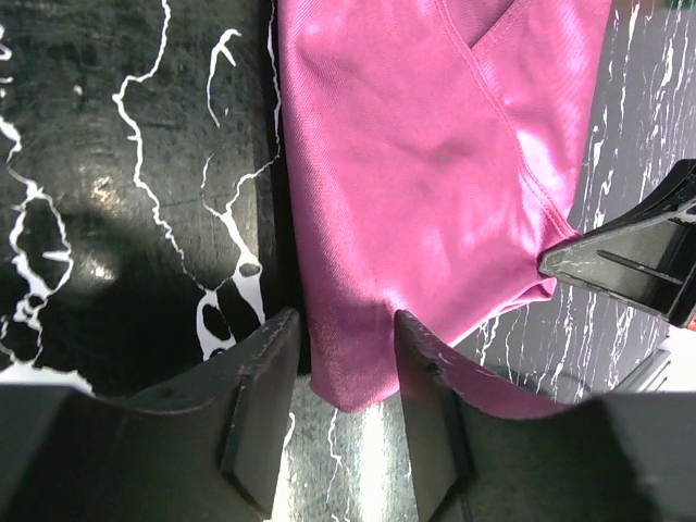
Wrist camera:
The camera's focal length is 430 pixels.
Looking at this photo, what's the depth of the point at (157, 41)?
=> 10.8 centimeters.
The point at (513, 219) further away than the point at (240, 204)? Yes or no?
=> Yes.
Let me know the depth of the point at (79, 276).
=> 10.6 centimeters.
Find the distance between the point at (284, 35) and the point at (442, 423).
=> 11.4 centimeters.
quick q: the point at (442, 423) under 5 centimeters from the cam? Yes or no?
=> No.
